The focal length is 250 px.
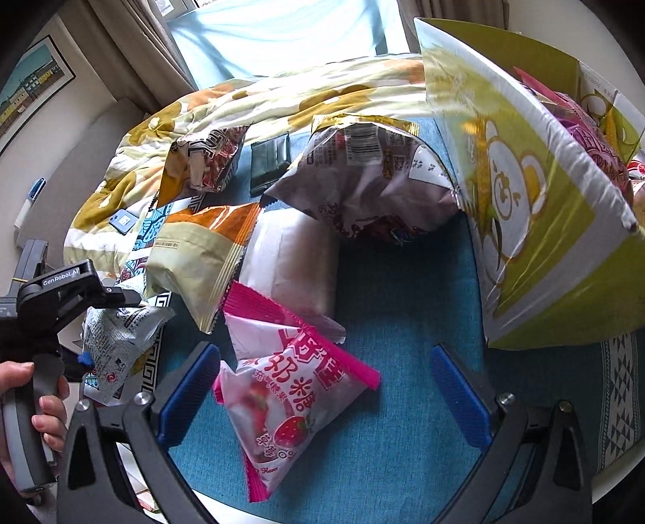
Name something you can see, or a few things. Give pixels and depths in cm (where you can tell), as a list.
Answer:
- orange-brown bag (202, 161): 20.6 cm
- purple bag (371, 181): 12.8 cm
- white pack (290, 257): 15.1 cm
- pink strawberry candy bag (282, 403): 10.6 cm
- floral quilt (282, 105): 66.7 cm
- yellow-green cartoon box (544, 242)

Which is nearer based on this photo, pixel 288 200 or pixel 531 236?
pixel 531 236

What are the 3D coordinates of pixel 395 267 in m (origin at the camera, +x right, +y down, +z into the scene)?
(0.049, -0.005, 0.164)

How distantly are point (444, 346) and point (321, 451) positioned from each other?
9.6 cm

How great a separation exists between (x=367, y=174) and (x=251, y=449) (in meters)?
0.16

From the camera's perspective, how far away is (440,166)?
3.74 inches

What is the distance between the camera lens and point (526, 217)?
6.5 centimetres

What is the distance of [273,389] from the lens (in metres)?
0.11

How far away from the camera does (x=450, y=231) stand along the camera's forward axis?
0.16 metres

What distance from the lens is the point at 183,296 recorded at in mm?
148

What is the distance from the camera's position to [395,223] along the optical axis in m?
0.13

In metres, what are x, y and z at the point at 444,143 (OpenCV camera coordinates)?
(0.117, -0.127, 0.195)

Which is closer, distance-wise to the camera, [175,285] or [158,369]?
[175,285]

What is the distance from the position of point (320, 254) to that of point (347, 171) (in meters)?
0.05

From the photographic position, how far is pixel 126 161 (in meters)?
0.68

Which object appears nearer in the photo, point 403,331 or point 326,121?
point 403,331

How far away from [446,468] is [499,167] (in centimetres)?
16.1

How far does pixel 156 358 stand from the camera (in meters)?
0.19
